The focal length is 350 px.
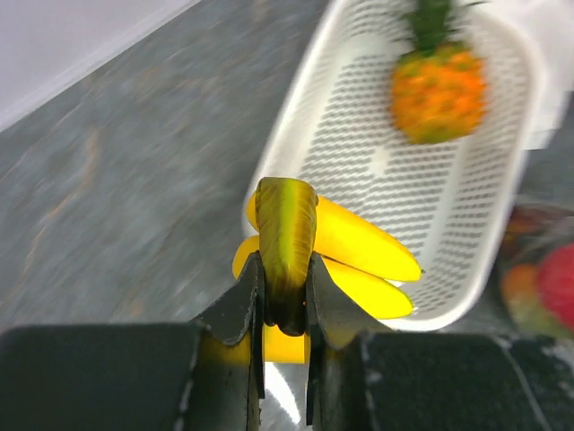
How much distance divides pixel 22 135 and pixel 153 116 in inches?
6.05

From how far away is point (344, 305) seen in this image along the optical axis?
3.53 inches

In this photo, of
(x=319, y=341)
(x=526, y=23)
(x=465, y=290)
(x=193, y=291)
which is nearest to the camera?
(x=319, y=341)

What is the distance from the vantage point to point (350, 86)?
448 millimetres

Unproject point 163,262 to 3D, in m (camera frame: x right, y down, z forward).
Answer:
(-0.148, 0.053, 0.405)

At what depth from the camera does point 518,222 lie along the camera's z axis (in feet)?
1.258

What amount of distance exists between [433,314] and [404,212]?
13.7cm

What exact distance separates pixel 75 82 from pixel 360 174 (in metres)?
0.367

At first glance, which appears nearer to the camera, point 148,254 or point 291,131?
point 291,131

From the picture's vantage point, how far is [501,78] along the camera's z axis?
40.9cm

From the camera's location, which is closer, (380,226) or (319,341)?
(319,341)

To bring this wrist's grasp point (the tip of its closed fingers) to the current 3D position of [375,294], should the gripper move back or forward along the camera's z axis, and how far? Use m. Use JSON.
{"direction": "forward", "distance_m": 0.086}

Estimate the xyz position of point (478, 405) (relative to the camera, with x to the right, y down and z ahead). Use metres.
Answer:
(0.016, 0.016, 0.029)

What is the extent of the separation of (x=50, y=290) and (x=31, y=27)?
279 millimetres

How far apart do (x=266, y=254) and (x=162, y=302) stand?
0.322m

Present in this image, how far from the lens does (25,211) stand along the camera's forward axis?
40.2 cm

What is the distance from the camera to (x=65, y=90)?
422 mm

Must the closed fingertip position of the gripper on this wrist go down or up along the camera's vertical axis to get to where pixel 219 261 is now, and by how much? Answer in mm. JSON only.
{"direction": "down", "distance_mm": 34}

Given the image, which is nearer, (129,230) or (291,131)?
(291,131)

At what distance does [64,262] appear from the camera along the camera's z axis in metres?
0.397

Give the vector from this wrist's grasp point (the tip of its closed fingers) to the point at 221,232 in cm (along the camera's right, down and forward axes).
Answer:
(-8.1, -0.1, 26.5)

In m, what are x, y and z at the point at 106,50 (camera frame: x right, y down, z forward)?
(-0.230, -0.206, 0.431)

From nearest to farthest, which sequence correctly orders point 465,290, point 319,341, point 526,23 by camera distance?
1. point 319,341
2. point 465,290
3. point 526,23

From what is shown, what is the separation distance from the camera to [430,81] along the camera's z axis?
34.8 cm

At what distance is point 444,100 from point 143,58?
1.175 ft

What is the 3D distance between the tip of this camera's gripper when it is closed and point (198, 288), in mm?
283

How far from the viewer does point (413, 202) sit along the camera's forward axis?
434 millimetres
